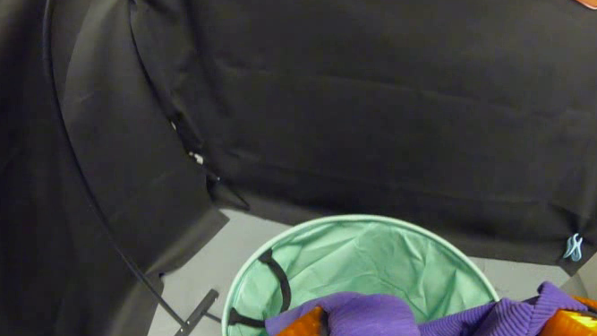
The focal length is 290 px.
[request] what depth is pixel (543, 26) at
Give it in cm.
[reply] approximately 41.7 centimetres
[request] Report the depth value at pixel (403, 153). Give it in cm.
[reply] approximately 76.1 centimetres
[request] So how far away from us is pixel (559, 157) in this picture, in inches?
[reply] approximately 21.1 inches
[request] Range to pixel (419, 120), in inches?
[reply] approximately 27.3 inches
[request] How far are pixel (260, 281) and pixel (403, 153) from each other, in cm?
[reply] approximately 57.6 centimetres
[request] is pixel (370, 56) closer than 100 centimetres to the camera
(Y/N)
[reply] Y
